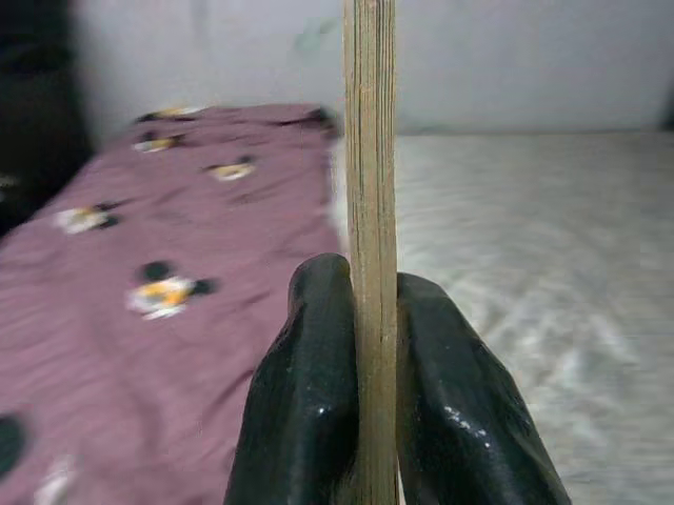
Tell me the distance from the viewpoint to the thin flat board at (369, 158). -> roughly 80 millimeters
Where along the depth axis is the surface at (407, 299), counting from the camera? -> roughly 78 millimeters
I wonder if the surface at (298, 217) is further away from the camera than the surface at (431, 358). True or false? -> true
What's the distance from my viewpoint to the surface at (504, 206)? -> roughly 940 millimeters
